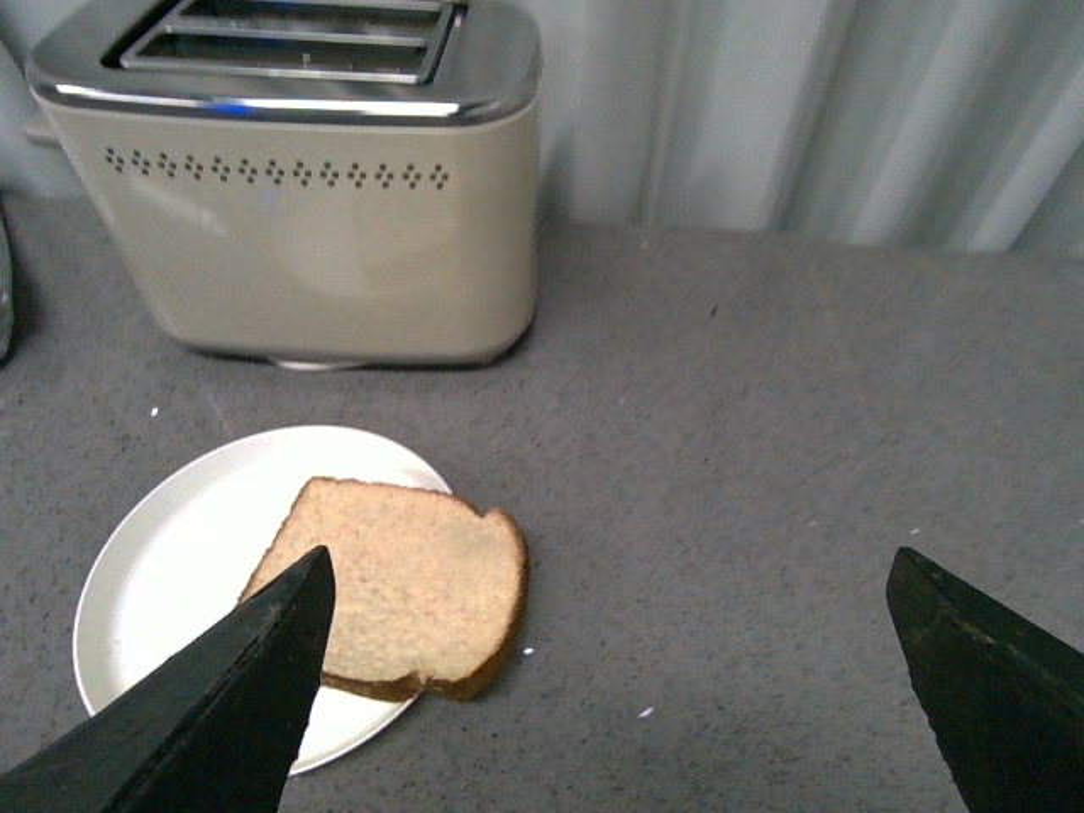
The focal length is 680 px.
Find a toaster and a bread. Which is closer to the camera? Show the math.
Toaster: pixel (307, 237), depth ≈ 36.0 cm
Bread: pixel (398, 585), depth ≈ 31.8 cm
Compare the depths: 31.8 < 36.0
Closer: bread
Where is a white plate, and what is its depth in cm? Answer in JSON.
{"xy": [171, 561], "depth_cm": 34.8}
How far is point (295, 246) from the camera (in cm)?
36.4
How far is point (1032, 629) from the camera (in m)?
0.080
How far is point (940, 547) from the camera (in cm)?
37.4
